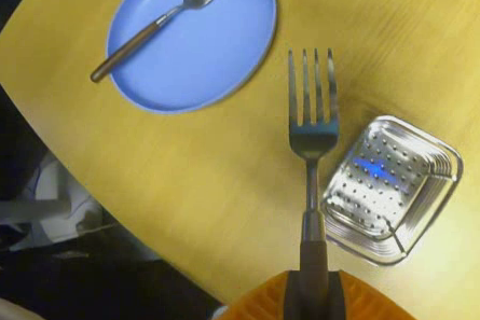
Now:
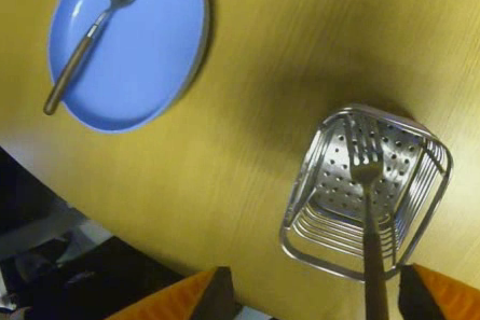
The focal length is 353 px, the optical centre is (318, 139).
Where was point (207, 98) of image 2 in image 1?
[250, 102]
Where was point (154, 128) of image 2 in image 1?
[194, 117]
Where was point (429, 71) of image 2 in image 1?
[440, 114]
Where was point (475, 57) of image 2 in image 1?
[478, 109]
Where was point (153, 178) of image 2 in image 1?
[175, 162]
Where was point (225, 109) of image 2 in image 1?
[264, 114]
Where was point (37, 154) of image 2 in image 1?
[57, 119]
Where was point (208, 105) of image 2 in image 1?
[249, 107]
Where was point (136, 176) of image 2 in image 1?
[157, 158]
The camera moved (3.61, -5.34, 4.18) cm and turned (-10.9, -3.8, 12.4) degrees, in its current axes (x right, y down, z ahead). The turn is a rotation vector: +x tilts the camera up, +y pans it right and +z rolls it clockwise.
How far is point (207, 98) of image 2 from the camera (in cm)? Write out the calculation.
Same point in image 1: (250, 102)
Lens distortion: too large to triangulate
Depth by eye ≈ 29.5 cm
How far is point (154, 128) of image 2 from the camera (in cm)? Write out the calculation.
Same point in image 1: (194, 117)
Lens distortion: too large to triangulate
Depth by eye ≈ 30.9 cm
